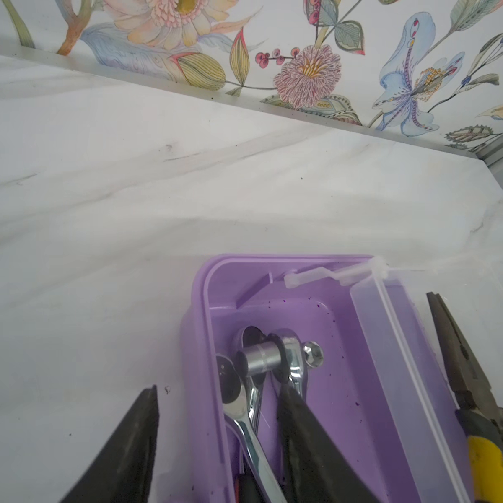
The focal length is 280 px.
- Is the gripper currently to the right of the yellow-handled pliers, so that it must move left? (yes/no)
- No.
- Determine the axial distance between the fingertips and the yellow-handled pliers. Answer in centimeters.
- 1.7 centimeters.
